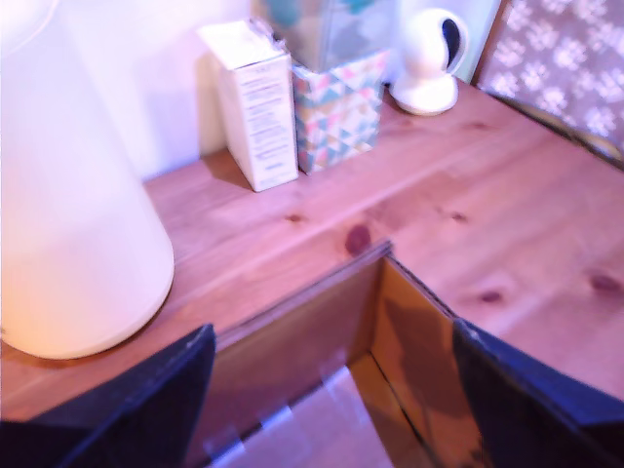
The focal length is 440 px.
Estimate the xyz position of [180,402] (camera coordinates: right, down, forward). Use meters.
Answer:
(-0.032, 0.039, 0.104)

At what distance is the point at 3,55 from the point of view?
211mm

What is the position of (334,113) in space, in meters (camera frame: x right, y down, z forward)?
(0.021, -0.133, 0.471)

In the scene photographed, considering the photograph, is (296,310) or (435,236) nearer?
(296,310)

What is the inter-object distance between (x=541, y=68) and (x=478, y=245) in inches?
10.82

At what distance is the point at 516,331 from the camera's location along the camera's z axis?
37.8 cm

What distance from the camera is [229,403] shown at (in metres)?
0.265

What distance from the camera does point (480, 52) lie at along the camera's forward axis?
1.975 ft

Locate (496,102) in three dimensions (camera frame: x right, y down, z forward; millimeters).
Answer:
(240, -178, 583)

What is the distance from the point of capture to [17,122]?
228 millimetres

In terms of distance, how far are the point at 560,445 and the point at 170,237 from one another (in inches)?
16.98

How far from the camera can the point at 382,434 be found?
305 mm

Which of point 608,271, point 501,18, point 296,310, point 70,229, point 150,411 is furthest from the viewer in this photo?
point 501,18

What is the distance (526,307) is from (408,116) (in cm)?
29.3

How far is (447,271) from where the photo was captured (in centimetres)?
41.9

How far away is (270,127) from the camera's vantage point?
44.7 centimetres

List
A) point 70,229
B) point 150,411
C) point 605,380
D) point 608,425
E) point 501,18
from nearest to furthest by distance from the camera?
1. point 608,425
2. point 150,411
3. point 70,229
4. point 605,380
5. point 501,18

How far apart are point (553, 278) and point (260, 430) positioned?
29.3 cm

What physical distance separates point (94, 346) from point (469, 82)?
574mm

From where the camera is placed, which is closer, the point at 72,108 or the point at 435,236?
the point at 72,108

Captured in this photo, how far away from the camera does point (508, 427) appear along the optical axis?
3.77 inches

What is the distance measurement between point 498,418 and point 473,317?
0.307 meters

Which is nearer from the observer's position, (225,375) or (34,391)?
(225,375)
